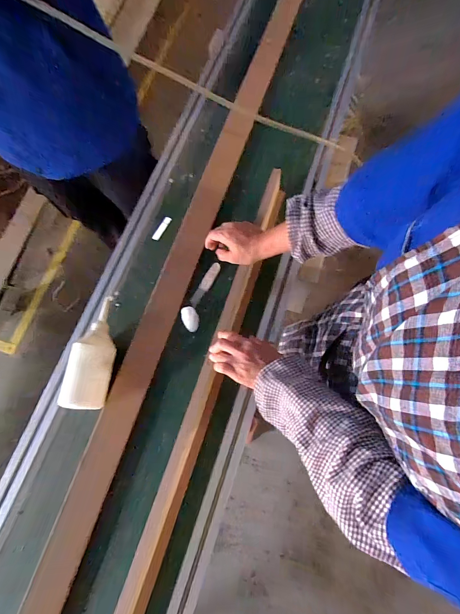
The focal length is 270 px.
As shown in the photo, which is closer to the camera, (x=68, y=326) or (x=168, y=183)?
(x=168, y=183)

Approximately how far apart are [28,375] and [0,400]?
166 millimetres

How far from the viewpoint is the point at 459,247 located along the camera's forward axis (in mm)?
181

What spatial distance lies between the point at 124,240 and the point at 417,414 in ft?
2.201

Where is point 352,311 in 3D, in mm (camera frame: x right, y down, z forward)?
(196, 10, 423)

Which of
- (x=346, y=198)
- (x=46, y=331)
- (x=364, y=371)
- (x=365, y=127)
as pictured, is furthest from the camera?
(x=46, y=331)

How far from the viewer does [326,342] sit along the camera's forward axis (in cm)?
46.1

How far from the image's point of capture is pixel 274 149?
65.2cm

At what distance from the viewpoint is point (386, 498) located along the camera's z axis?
24.3 centimetres

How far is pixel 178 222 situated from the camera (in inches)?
28.43

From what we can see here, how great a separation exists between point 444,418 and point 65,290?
172.9 cm

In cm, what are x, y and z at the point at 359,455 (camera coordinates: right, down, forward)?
(14.2, 16.4, 27.7)

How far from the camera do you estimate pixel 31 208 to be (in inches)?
58.97

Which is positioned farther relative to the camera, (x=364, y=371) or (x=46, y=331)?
(x=46, y=331)

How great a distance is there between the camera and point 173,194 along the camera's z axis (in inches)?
27.66

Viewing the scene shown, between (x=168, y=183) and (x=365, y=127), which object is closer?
(x=168, y=183)

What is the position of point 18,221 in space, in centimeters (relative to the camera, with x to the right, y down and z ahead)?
(-110.2, -43.5, 147.7)

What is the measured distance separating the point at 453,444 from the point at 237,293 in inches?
17.41

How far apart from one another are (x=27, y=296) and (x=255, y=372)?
1.642 meters

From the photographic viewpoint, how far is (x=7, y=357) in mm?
1442

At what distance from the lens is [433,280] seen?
0.193 meters

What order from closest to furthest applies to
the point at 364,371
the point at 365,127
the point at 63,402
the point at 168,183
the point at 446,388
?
1. the point at 446,388
2. the point at 364,371
3. the point at 63,402
4. the point at 168,183
5. the point at 365,127

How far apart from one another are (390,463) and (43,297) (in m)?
1.726
